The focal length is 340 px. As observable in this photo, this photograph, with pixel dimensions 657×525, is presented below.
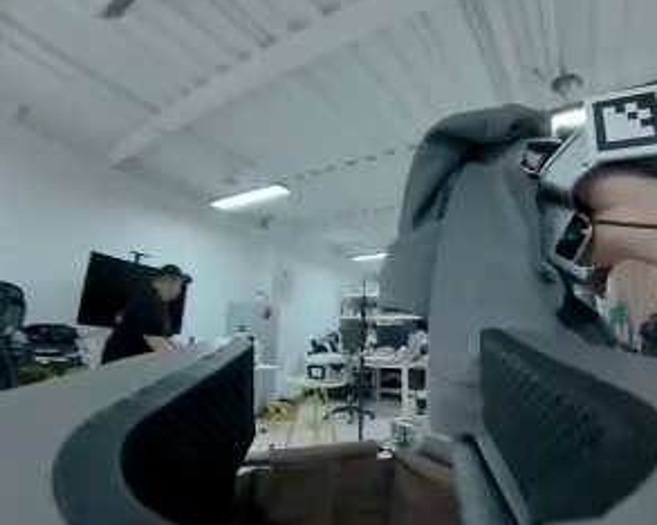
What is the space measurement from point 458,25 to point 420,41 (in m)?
0.264

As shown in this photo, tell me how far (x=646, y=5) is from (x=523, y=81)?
1.011m

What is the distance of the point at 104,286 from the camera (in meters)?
3.281

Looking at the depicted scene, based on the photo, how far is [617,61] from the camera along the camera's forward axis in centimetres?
158.1

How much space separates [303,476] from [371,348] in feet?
18.291

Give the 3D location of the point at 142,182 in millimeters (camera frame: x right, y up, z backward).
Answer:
(-2348, 887, -3949)

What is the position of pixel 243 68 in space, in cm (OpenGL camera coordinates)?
(-62.0, 128.8, -203.3)

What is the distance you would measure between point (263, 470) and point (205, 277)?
14.604 feet

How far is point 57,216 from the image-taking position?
3.155m

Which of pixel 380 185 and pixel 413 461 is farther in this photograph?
pixel 380 185

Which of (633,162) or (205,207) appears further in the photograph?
(205,207)

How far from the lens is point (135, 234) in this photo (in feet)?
12.740

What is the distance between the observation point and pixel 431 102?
7.689ft

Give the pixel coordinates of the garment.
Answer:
(465, 252)

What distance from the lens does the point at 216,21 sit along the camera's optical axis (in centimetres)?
169.0

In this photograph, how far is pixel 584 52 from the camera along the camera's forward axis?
1.580 metres

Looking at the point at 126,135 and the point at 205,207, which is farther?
the point at 205,207

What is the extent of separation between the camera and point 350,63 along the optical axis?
201.2 cm
